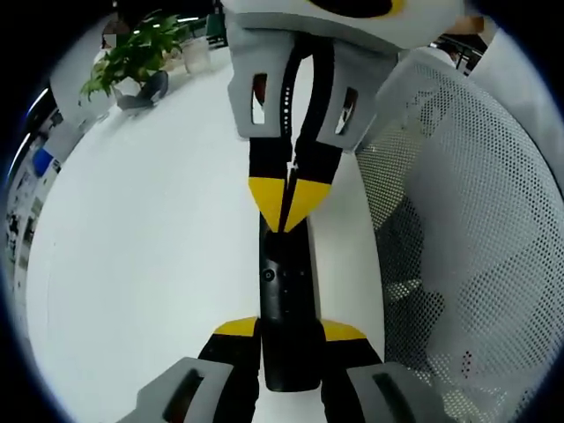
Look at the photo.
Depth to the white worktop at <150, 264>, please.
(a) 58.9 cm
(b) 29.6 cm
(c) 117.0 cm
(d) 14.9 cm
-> d
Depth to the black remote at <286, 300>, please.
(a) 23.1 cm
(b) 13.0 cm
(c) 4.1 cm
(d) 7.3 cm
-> b
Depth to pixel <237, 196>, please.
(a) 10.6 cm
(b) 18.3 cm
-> b
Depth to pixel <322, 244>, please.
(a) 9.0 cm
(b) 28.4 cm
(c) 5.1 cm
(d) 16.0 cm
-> d
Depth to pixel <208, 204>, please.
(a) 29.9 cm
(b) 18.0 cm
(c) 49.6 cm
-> b
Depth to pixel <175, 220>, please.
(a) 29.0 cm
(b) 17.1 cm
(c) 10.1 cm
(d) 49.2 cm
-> b
